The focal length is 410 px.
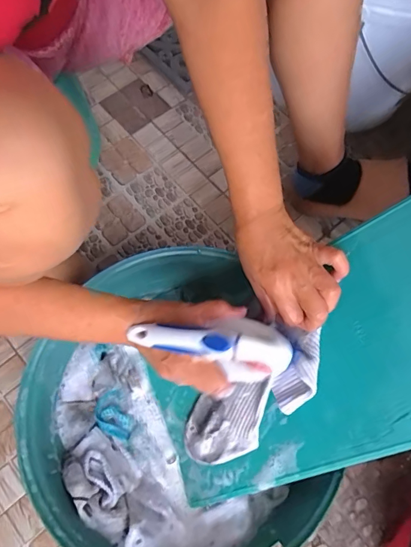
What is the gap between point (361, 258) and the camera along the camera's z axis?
1.318ft

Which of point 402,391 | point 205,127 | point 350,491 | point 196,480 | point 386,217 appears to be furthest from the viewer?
point 205,127

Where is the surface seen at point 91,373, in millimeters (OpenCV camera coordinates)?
(-148, 131, 537)

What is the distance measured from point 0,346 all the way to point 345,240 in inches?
19.08

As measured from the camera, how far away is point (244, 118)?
1.177ft

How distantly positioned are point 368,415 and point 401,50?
0.492 m

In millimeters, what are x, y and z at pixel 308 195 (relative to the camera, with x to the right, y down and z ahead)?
(163, -123, 652)

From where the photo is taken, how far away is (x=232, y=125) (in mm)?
364

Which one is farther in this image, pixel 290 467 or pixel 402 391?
pixel 290 467

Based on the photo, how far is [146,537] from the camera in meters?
0.441

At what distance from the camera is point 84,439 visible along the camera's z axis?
50.6 centimetres

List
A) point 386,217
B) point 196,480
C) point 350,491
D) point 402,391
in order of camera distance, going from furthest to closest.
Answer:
point 350,491, point 196,480, point 386,217, point 402,391

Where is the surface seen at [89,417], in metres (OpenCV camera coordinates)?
(-0.147, 0.183, 0.523)

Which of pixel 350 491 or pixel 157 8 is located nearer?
pixel 157 8

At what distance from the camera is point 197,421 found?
19.21 inches

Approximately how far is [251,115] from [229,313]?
0.186 meters

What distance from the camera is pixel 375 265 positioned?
0.396 meters

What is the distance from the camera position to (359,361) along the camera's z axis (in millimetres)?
387

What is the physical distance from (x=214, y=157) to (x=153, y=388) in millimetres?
409

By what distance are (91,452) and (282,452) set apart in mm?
228

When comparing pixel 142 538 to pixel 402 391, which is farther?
pixel 142 538

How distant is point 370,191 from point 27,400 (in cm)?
55.6

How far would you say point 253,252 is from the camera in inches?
15.81
